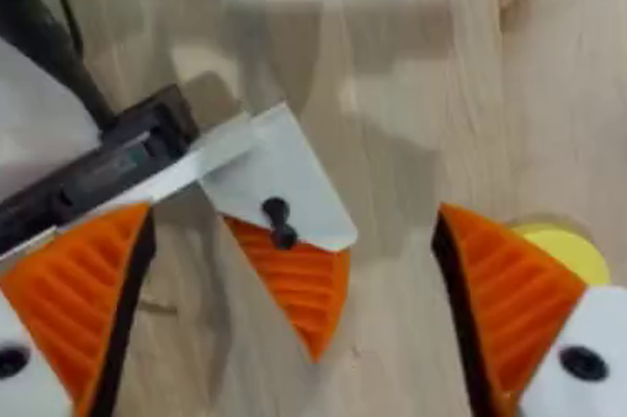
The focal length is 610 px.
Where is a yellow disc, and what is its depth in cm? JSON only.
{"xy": [554, 237], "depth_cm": 39.0}
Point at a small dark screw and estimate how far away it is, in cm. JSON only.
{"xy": [582, 362], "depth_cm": 11.7}
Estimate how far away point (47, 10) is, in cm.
20.8
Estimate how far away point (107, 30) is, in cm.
36.6
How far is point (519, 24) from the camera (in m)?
0.369
